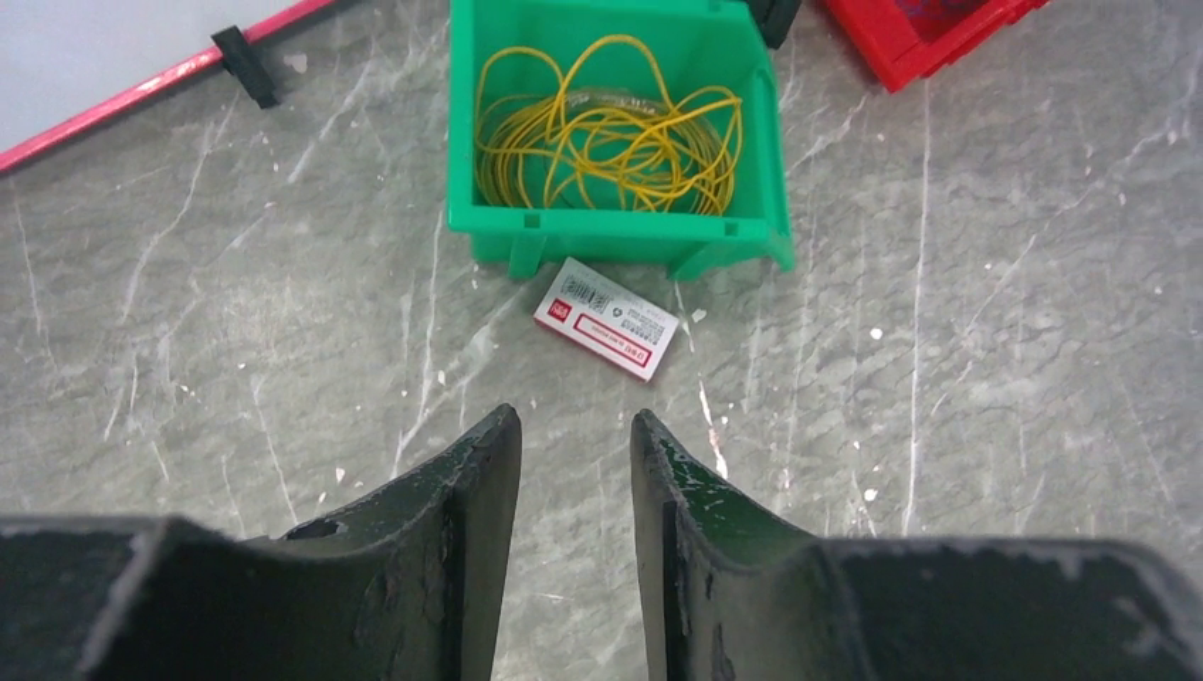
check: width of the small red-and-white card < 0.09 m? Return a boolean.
True
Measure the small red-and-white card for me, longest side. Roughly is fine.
0.07 m
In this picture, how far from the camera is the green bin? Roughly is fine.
0.27 m
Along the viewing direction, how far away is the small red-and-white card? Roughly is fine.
0.32 m
